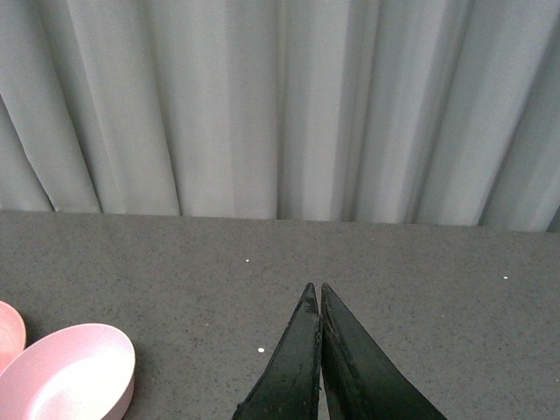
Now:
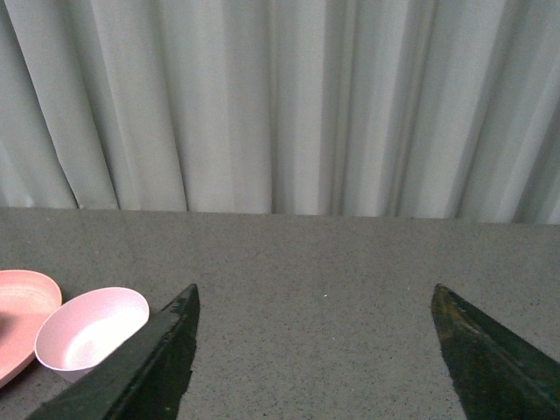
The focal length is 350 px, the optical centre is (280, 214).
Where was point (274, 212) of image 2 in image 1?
[279, 217]
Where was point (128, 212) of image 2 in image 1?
[111, 216]
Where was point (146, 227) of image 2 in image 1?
[133, 235]
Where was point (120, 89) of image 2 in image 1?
[98, 73]
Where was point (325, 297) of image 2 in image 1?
hidden
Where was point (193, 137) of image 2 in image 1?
[187, 132]
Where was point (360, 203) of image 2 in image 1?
[378, 207]
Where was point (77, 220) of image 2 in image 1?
[52, 227]
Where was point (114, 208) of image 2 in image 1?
[95, 212]
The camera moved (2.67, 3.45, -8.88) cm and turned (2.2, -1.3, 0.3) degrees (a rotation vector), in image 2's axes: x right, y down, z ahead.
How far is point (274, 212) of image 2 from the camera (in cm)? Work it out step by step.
Match in image 1: (279, 217)
Lens distortion: small
Without the rotation = (279, 217) rotated by (-2.2, 1.3, -0.3) degrees = (287, 230)
Parallax in y = 230 - 212 = 18 px
Pixels from centre = 230 - 214 = 16 px
Depth = (focal length * move down - pixels from centre * move ahead) / parallax = (350 * 3.45 - 16 * (-8.88)) / 18 = (1207.5 - (-142.08)) / 18 = 1349.58 / 18 = 75.0 cm
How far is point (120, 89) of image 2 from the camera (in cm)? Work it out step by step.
Match in image 1: (98, 73)
Lens distortion: small
Without the rotation = (98, 73) rotated by (-2.2, 1.3, -0.3) degrees = (110, 91)
Parallax in x = 110 - 120 = -10 px
Pixels from centre = 110 - 280 = -170 px
Depth = (focal length * move right - pixels from centre * move ahead) / parallax = (350 * 2.67 - (-170) * (-8.88)) / (-10) = (934.5 - 1509.6) / (-10) = -575.1 / (-10) = 57.5 cm
